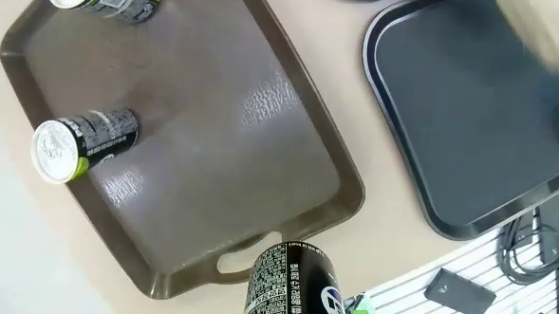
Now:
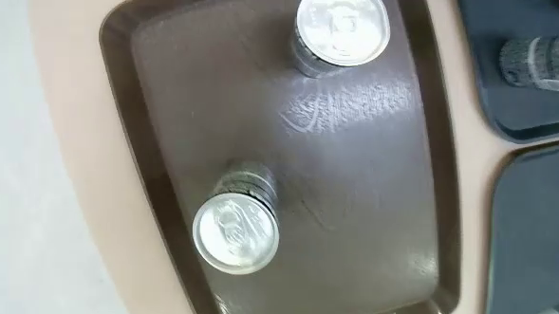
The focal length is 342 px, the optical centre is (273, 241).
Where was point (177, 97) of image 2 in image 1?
[55, 79]
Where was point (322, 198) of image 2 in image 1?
[178, 118]
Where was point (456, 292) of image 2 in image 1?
[356, 178]
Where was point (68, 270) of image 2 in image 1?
[28, 241]
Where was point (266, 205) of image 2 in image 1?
[64, 123]
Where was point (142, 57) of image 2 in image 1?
[29, 61]
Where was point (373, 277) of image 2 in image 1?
[259, 182]
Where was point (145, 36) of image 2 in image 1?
[28, 47]
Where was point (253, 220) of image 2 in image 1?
[58, 138]
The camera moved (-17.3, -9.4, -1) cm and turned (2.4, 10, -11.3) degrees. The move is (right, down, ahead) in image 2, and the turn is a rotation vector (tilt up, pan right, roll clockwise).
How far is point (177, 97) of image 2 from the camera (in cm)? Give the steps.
Match in image 1: (55, 79)
Lens distortion: too large to triangulate
Depth ~ 28.0 cm
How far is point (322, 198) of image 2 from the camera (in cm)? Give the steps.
Match in image 1: (178, 118)
Lens distortion: too large to triangulate
Depth ~ 32.2 cm
